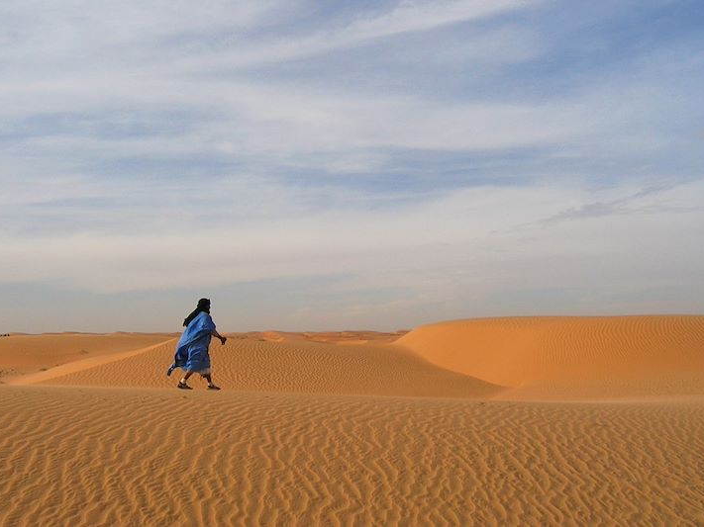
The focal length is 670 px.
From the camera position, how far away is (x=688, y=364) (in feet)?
89.6

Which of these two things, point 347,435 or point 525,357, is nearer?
point 347,435

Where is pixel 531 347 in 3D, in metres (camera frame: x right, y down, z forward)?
(8.99, 4.23, 33.63)

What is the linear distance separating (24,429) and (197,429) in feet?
7.31

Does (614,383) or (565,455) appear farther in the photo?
(614,383)

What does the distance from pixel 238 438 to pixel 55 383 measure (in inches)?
703

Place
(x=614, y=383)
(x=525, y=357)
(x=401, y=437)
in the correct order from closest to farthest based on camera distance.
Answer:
(x=401, y=437), (x=614, y=383), (x=525, y=357)

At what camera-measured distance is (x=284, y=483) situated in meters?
7.67

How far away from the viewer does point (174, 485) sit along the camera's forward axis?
24.2ft

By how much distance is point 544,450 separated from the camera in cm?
920

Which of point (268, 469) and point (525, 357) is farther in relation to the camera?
point (525, 357)

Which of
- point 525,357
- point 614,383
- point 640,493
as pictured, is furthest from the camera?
point 525,357

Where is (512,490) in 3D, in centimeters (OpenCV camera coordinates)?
(188, 268, 787)

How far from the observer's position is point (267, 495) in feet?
24.1

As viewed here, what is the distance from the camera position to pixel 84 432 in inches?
344

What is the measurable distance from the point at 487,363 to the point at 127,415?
26.9 meters

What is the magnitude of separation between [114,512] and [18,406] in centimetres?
404

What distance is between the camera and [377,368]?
100 ft

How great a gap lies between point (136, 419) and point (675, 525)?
696 centimetres

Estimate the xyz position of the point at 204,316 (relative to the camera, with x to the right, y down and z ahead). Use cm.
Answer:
(-309, 112, 1393)

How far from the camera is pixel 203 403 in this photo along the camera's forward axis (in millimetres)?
10826

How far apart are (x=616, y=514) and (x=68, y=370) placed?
2631 centimetres

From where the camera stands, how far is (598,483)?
8.22 meters
